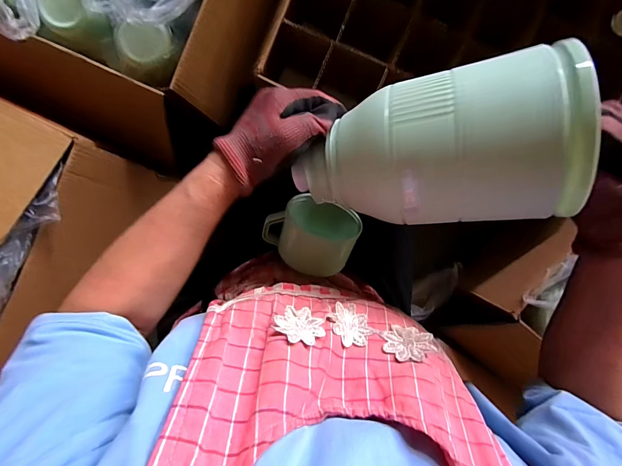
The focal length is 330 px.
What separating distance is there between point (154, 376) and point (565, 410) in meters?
0.328

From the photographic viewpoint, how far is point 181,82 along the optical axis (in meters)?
0.569

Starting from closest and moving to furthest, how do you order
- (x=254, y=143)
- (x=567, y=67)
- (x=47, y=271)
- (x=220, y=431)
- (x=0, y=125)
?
(x=220, y=431), (x=567, y=67), (x=254, y=143), (x=0, y=125), (x=47, y=271)

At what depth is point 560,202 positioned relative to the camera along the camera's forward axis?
240 mm

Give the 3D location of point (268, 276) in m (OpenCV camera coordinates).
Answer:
(-0.048, 0.050, 0.377)

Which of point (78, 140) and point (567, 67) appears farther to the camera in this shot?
point (78, 140)

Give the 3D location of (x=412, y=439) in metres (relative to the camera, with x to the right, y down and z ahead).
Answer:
(0.064, 0.130, 0.207)

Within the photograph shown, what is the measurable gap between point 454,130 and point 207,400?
0.241 metres

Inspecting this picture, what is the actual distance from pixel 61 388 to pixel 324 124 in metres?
0.272

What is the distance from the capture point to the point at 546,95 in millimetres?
212

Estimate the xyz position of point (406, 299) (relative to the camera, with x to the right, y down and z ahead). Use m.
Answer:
(0.135, 0.094, 0.465)

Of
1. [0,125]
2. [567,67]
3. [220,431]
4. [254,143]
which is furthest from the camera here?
[0,125]

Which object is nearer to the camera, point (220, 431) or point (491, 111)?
point (220, 431)

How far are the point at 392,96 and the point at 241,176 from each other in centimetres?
14.2

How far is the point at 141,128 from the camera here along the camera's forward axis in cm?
85.6

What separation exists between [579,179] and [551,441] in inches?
7.77

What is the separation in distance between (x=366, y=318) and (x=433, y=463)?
112 millimetres

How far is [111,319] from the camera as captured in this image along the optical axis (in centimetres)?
26.9

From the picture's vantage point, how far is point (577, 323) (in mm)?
304

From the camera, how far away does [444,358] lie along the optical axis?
28.7 cm

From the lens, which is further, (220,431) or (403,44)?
(403,44)

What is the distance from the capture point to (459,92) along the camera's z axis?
239 mm

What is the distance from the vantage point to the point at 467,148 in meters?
0.235
